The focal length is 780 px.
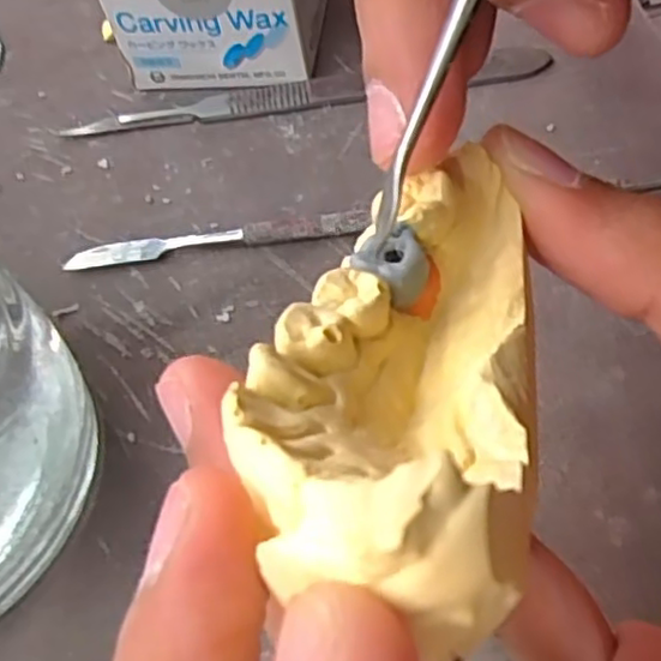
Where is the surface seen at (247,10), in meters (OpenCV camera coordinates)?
(-0.022, -0.087, 0.207)

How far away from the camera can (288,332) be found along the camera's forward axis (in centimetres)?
7.7

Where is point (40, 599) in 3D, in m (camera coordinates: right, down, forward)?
(-0.053, 0.049, 0.153)

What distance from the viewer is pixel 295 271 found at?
0.190 meters

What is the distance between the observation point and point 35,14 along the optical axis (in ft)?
0.874

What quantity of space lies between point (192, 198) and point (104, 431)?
0.069 meters

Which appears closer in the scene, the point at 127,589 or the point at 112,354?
the point at 127,589

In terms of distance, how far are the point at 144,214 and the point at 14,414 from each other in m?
0.071

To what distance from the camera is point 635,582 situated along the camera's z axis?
0.138 m

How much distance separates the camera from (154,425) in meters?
0.171

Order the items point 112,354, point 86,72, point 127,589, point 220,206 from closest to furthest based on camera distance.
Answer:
1. point 127,589
2. point 112,354
3. point 220,206
4. point 86,72

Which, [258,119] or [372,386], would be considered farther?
[258,119]

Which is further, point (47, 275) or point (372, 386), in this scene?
point (47, 275)

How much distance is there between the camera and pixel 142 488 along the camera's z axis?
0.163 m

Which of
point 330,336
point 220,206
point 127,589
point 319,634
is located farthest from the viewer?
point 220,206

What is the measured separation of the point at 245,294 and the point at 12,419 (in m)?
0.058

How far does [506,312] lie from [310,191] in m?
0.125

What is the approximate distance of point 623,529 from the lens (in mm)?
143

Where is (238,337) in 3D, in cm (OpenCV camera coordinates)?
(-2.1, 0.1, 18.1)

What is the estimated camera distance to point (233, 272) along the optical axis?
192 millimetres

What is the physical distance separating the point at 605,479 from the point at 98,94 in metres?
0.183

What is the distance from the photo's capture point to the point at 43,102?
9.42 inches

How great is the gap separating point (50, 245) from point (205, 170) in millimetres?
44
